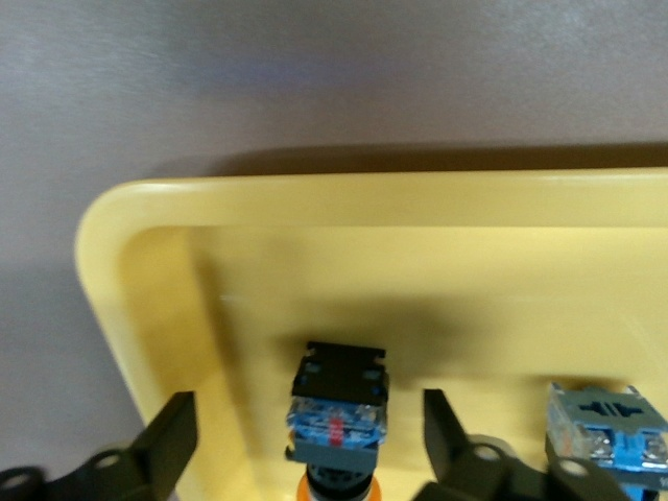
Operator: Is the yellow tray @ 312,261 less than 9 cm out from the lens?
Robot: Nope
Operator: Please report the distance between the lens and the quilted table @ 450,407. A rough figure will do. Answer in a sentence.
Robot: The camera can't see the quilted table from here.
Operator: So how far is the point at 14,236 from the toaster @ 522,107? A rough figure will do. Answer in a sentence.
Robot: I can't find the toaster in this picture.
